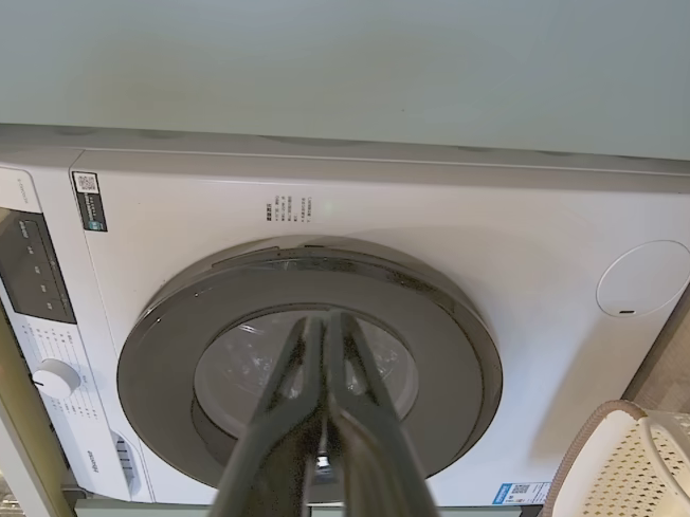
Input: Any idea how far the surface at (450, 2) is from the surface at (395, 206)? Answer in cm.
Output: 20.2
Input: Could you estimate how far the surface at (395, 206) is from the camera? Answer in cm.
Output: 55.0
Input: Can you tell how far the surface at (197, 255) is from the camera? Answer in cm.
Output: 56.0
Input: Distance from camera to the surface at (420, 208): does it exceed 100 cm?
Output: no
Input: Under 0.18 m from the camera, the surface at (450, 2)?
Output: no
